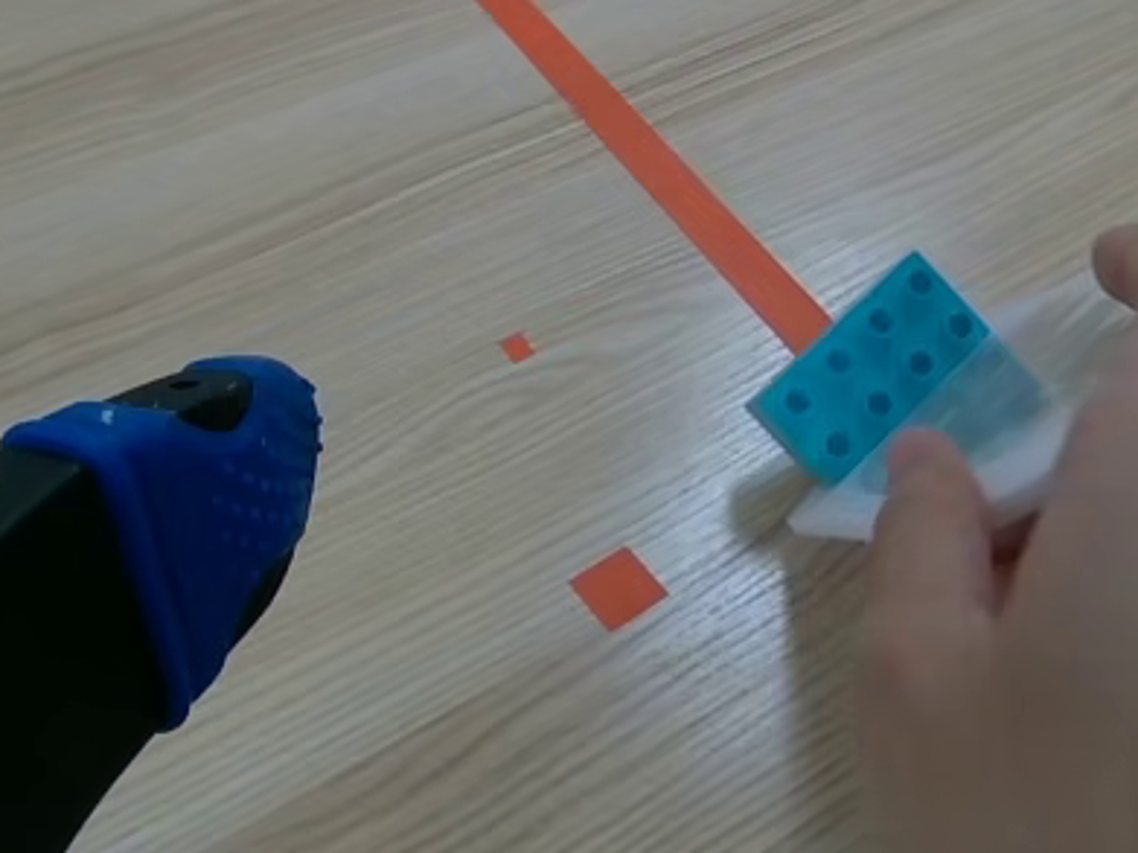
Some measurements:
To fit around the small blue block at (900, 339), the fingers should spread 31 millimetres.
The small blue block at (900, 339) lies at roughly 323 millimetres from the camera.
